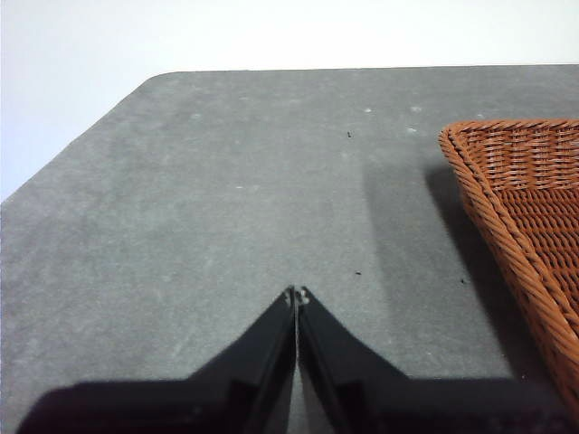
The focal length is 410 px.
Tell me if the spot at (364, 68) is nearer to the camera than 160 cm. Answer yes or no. yes
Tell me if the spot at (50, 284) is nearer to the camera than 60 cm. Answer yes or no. yes
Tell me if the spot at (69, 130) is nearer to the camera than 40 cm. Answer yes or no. no
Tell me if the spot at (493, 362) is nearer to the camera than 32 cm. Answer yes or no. yes
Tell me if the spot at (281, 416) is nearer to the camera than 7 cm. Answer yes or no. no
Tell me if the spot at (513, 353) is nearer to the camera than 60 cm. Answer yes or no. yes
